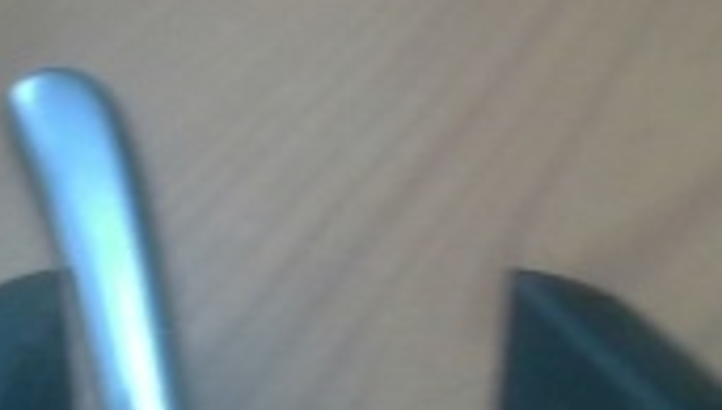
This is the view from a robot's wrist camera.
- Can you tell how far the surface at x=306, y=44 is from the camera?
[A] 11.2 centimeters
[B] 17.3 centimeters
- [B] 17.3 centimeters
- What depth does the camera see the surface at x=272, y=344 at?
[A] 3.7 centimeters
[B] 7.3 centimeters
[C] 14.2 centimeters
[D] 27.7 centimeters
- [C] 14.2 centimeters
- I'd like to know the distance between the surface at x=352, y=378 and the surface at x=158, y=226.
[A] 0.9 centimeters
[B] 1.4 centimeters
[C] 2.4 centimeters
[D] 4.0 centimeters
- [D] 4.0 centimeters
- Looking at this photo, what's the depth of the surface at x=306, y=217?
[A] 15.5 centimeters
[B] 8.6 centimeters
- [A] 15.5 centimeters
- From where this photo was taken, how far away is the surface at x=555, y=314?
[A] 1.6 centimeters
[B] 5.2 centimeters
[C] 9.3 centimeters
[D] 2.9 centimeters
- [C] 9.3 centimeters
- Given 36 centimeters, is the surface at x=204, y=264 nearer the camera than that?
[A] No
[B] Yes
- [B] Yes
